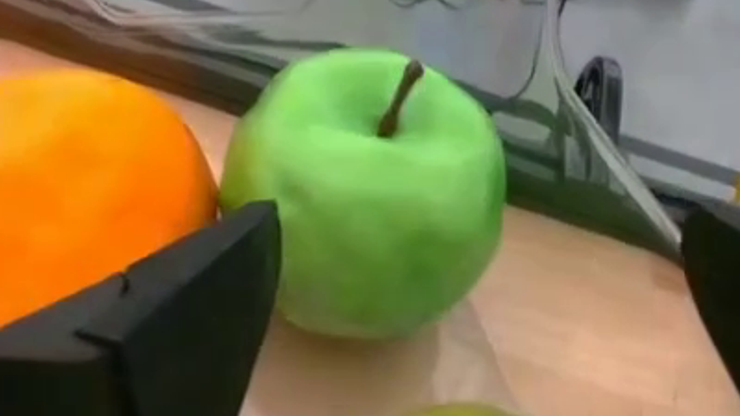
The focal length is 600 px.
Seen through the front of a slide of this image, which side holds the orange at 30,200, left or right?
left
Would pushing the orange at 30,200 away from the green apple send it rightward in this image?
no
